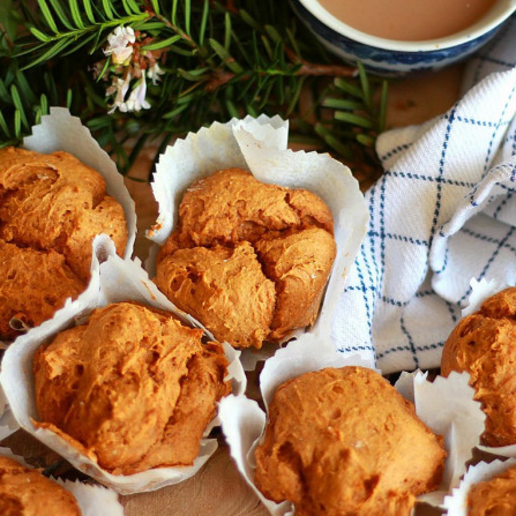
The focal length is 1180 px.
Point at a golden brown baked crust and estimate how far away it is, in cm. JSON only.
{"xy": [131, 388], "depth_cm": 39.8}
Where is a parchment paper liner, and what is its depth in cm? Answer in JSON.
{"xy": [267, 169], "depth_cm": 45.2}
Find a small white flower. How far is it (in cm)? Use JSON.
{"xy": [136, 97], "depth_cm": 46.4}
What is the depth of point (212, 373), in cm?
41.6
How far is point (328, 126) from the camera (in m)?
0.503
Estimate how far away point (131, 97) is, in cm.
46.3
